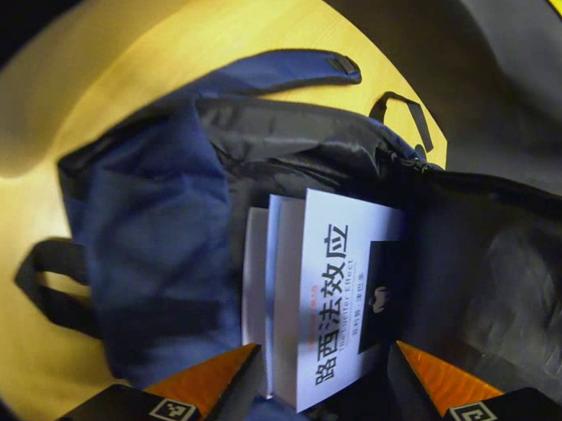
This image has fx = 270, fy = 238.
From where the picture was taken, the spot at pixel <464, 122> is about 401 mm away.
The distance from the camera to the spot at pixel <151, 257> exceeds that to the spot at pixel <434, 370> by 62 mm.
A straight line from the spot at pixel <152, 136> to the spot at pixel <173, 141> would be 16 mm long.
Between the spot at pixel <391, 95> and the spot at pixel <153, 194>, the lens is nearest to the spot at pixel <153, 194>.
